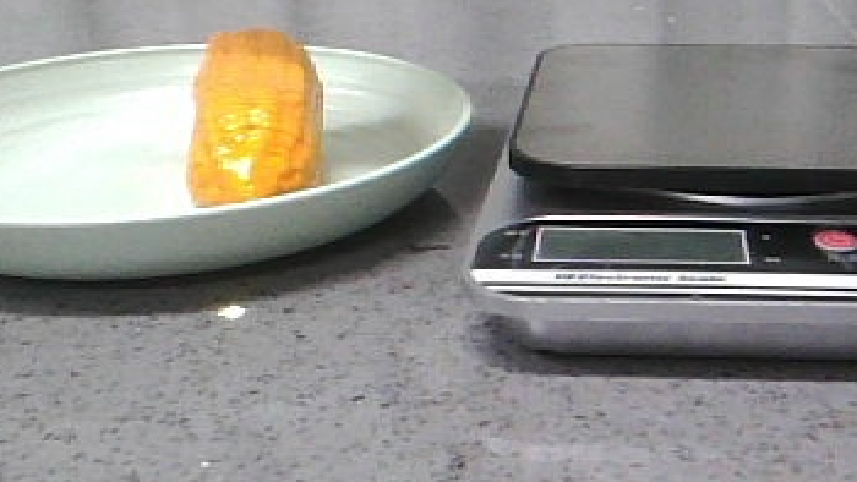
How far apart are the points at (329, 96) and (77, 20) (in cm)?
40.8
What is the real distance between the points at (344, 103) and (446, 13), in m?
0.317
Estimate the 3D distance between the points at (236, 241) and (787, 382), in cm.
14.6
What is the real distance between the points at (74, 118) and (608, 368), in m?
0.276
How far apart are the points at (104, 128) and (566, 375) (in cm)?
26.2
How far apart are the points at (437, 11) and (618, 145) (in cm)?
14.4
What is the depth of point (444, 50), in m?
0.779
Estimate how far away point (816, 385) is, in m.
0.288
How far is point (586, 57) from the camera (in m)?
0.785
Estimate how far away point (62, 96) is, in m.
0.461
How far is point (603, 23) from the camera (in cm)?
77.5
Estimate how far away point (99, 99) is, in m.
0.468
